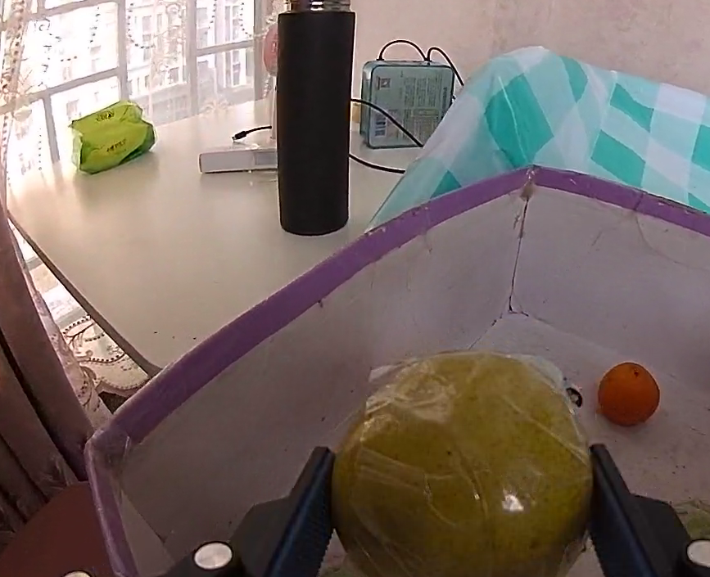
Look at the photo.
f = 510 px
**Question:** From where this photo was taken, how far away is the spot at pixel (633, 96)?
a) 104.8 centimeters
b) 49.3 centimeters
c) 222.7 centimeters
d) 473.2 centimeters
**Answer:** b)

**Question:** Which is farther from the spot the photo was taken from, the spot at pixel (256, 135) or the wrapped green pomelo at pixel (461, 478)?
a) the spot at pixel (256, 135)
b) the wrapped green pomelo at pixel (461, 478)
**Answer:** a)

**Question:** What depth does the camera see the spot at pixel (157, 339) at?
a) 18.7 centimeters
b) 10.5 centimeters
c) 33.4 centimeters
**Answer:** c)

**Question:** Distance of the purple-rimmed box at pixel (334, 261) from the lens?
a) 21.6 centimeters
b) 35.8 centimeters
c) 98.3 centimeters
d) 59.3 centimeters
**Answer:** a)

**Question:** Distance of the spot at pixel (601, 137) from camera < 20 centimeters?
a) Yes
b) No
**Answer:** b)

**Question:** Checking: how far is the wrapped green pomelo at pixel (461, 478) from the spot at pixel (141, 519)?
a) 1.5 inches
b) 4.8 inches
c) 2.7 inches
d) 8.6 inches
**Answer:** b)

